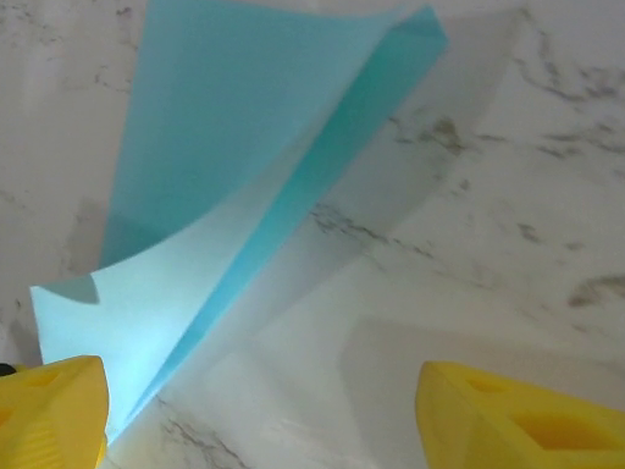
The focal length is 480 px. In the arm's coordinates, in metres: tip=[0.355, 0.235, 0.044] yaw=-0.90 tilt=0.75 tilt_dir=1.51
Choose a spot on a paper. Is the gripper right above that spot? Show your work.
Paper: at (223, 145)
Where the gripper would land: (333, 349)
Offset right in the image: about -0.034 m
Offset up in the image: about 0.052 m
Image right, in the arm's axes = (cos(yaw), sin(yaw)) = (cos(-0.90), sin(-0.90)) = (0.622, -0.783)
Image up, in the arm's axes = (-sin(yaw), cos(yaw)) = (0.783, 0.622)
Move = offset right * image right + offset up * image up = -0.034 * (0.622, -0.783) + 0.052 * (0.783, 0.622) = (0.020, 0.059) m
Goal = tip + move = (0.355, 0.235) + (0.020, 0.059) = (0.375, 0.294) m
Distance to move = sqrt(0.020^2 + 0.059^2) = 0.062 m
Lined up (within 0.02 m)? 0.062 >= 0.02, so no
